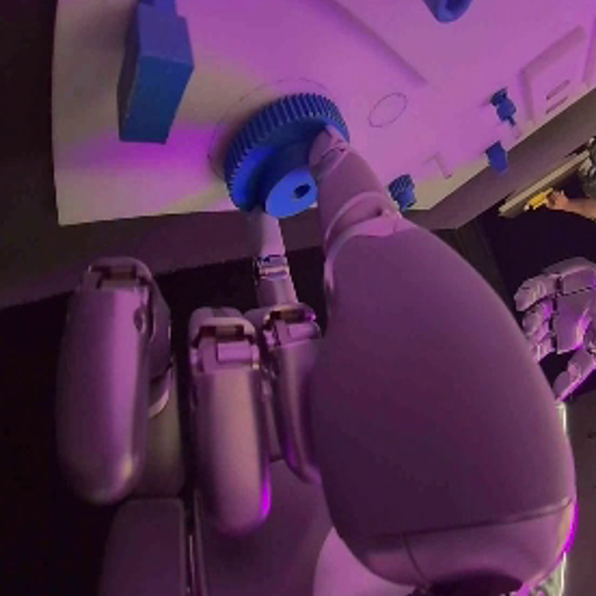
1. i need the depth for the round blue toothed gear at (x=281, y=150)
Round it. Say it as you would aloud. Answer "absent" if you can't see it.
twelve centimetres
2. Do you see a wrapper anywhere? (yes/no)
no
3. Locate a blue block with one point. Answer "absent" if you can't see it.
(x=158, y=65)
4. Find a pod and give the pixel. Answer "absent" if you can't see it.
absent
